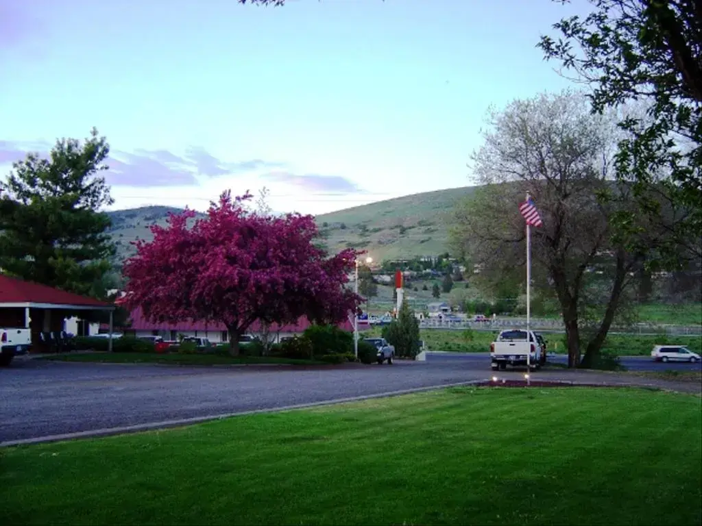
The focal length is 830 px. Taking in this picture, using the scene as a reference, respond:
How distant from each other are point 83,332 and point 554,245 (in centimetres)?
3891

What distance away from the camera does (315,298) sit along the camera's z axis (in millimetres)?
35656

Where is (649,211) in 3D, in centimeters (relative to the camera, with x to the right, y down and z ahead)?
(361, -63, 1008)

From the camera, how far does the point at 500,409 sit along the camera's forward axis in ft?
47.6

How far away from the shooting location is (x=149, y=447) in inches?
379

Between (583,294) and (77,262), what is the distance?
26.0 meters

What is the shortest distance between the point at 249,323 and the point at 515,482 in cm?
2965

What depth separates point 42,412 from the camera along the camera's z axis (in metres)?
13.8

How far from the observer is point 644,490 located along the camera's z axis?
324 inches

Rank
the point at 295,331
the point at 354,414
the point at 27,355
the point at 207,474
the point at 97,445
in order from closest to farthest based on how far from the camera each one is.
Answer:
the point at 207,474 → the point at 97,445 → the point at 354,414 → the point at 27,355 → the point at 295,331

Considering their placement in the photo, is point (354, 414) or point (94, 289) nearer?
point (354, 414)

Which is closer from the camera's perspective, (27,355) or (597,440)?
(597,440)

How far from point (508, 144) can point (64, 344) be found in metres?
23.2

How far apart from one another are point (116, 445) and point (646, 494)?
584 cm

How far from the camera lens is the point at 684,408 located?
632 inches

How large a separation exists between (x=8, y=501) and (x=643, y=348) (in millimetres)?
74101

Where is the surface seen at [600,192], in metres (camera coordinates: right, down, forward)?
(3.27, -0.93, 10.92)

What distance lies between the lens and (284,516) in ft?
22.2

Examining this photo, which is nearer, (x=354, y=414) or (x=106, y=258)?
(x=354, y=414)

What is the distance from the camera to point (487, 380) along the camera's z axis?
24.1m

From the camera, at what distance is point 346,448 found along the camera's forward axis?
9766mm

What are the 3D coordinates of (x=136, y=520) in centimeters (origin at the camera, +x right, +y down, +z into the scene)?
(-169, 203, 656)

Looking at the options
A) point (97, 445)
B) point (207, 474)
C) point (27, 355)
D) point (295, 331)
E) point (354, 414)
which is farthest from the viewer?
point (295, 331)
